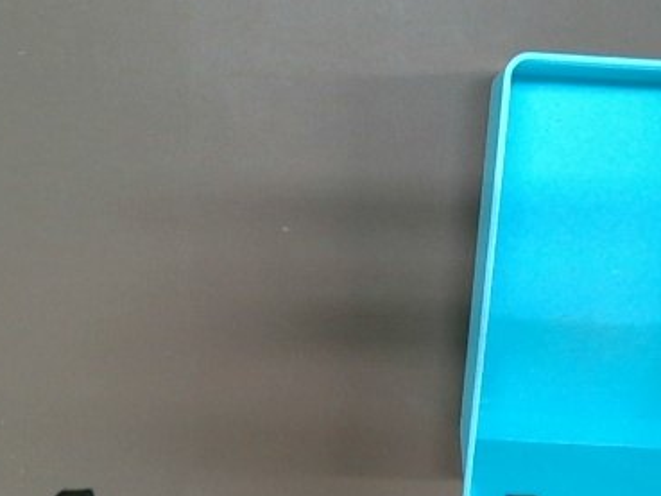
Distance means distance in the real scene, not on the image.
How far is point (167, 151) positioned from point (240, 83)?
7.8 cm

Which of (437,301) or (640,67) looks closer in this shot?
(640,67)

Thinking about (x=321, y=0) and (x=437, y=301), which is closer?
(x=321, y=0)

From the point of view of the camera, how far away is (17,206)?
0.555m

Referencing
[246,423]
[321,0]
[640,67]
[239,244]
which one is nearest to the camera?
[640,67]

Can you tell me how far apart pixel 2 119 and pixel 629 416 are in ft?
1.818

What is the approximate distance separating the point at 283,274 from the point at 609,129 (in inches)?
10.69

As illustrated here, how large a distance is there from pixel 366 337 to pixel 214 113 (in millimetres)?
212

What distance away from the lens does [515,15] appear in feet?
1.631

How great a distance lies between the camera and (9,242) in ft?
1.847

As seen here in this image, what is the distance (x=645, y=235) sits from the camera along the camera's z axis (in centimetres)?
52.7

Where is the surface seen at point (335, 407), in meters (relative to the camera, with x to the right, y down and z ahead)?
(0.005, 0.134, 0.578)

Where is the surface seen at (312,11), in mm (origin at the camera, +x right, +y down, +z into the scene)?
(-13, -171, 506)

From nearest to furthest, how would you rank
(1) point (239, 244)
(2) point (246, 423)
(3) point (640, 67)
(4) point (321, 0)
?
(3) point (640, 67) < (4) point (321, 0) < (1) point (239, 244) < (2) point (246, 423)

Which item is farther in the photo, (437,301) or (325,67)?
(437,301)

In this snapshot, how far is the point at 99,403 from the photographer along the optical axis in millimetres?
592

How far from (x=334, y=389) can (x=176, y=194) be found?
0.203 meters

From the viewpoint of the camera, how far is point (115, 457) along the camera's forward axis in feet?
1.979

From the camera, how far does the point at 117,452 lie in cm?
60.2

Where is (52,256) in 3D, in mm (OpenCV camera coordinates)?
(-223, 8, 563)

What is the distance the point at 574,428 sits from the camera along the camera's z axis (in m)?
0.568

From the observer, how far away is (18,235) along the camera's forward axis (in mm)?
561

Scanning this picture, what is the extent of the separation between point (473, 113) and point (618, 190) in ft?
0.413
